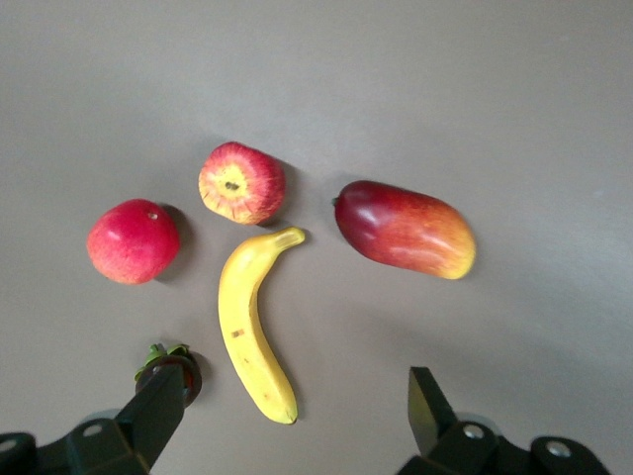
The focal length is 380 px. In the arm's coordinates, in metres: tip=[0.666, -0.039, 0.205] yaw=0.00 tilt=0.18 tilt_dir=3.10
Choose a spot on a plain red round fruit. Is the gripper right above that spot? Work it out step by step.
Plain red round fruit: at (134, 242)
Spot straight below the gripper: (347, 289)
Error right in the image ≈ -0.178 m
Error up in the image ≈ 0.050 m
Image right, in the arm's axes = (cos(yaw), sin(yaw)) = (cos(0.00), sin(0.00)) = (1.000, 0.000)
Image up, in the arm's axes = (-sin(yaw), cos(yaw)) = (0.000, 1.000)
Move = error right × image right + error up × image up = -0.178 × (1.000, 0.000) + 0.050 × (0.000, 1.000) = (-0.178, 0.050) m
Target = tip + move = (0.666, -0.039) + (-0.178, 0.050) = (0.488, 0.011) m
Distance to move = √((-0.178)² + 0.050²) = 0.185 m
Lined up (within 0.02 m)? 0.185 ≥ 0.02, so no
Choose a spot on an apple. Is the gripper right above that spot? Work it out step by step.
Apple: at (242, 182)
Spot straight below the gripper: (347, 289)
Error right in the image ≈ -0.076 m
Error up in the image ≈ 0.099 m
Image right, in the arm's axes = (cos(yaw), sin(yaw)) = (cos(0.00), sin(0.00)) = (1.000, 0.000)
Image up, in the arm's axes = (-sin(yaw), cos(yaw)) = (0.000, 1.000)
Move = error right × image right + error up × image up = -0.076 × (1.000, 0.000) + 0.099 × (0.000, 1.000) = (-0.076, 0.099) m
Target = tip + move = (0.666, -0.039) + (-0.076, 0.099) = (0.590, 0.060) m
Distance to move = √((-0.076)² + 0.099²) = 0.125 m
Lined up (within 0.02 m)? 0.125 ≥ 0.02, so no
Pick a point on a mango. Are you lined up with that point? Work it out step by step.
Mango: at (405, 228)
Spot straight below the gripper: (347, 289)
Error right in the image ≈ 0.052 m
Error up in the image ≈ 0.061 m
Image right, in the arm's axes = (cos(yaw), sin(yaw)) = (cos(0.00), sin(0.00)) = (1.000, 0.000)
Image up, in the arm's axes = (-sin(yaw), cos(yaw)) = (0.000, 1.000)
Move = error right × image right + error up × image up = 0.052 × (1.000, 0.000) + 0.061 × (0.000, 1.000) = (0.052, 0.061) m
Target = tip + move = (0.666, -0.039) + (0.052, 0.061) = (0.718, 0.022) m
Distance to move = √(0.052² + 0.061²) = 0.080 m
Lined up (within 0.02 m)? 0.080 ≥ 0.02, so no
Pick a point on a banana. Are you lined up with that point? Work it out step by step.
Banana: at (252, 337)
Spot straight below the gripper: (347, 289)
Error right in the image ≈ -0.085 m
Error up in the image ≈ -0.041 m
Image right, in the arm's axes = (cos(yaw), sin(yaw)) = (cos(0.00), sin(0.00)) = (1.000, 0.000)
Image up, in the arm's axes = (-sin(yaw), cos(yaw)) = (0.000, 1.000)
Move = error right × image right + error up × image up = -0.085 × (1.000, 0.000) + (-0.041) × (0.000, 1.000) = (-0.085, -0.041) m
Target = tip + move = (0.666, -0.039) + (-0.085, -0.041) = (0.581, -0.080) m
Distance to move = √((-0.085)² + (-0.041)²) = 0.094 m
Lined up (within 0.02 m)? 0.094 ≥ 0.02, so no
